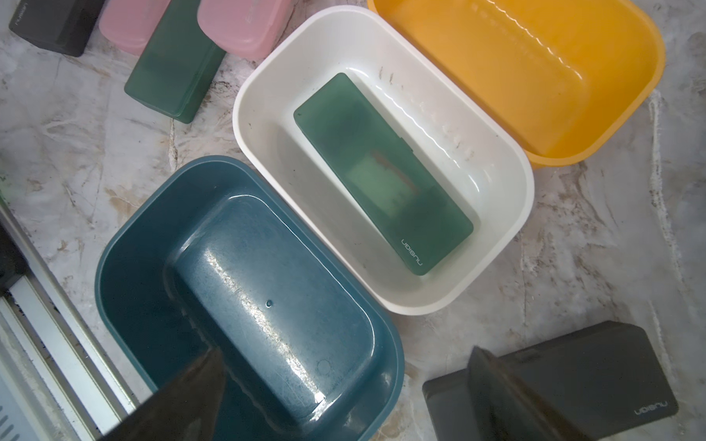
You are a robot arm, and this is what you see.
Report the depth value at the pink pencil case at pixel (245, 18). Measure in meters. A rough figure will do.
0.25 metres
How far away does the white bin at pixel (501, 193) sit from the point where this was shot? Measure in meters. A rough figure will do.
0.23 metres
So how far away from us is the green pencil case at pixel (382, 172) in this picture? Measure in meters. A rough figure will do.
0.26 metres
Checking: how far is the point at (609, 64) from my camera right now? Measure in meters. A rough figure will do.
0.25 metres
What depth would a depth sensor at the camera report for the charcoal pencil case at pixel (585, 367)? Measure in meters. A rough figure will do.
0.23 metres
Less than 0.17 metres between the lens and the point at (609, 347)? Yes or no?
no
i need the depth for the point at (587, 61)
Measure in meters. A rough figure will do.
0.27 metres
